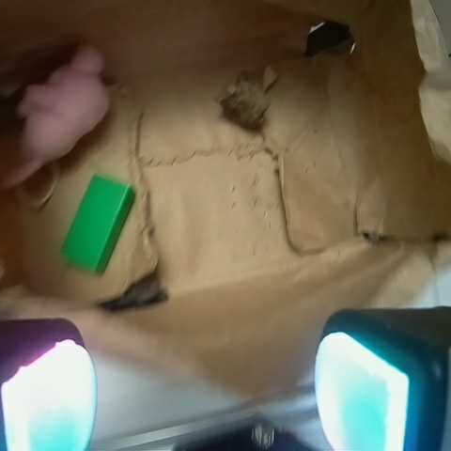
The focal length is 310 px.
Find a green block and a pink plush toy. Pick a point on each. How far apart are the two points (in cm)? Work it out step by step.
Green block: pixel (98, 223), depth ~ 21.4 cm
Pink plush toy: pixel (60, 103), depth ~ 20.4 cm
Difference across the image ~ 8.4 cm
Depth difference = 21.4 - 20.4 = 1.0 cm
Straight-line distance = sqrt(difference across the image**2 + depth difference**2) = sqrt(8.4**2 + 1.0**2) = 8.5 cm
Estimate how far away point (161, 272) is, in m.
0.219
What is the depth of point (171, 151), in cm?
23.0
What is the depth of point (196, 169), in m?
0.229
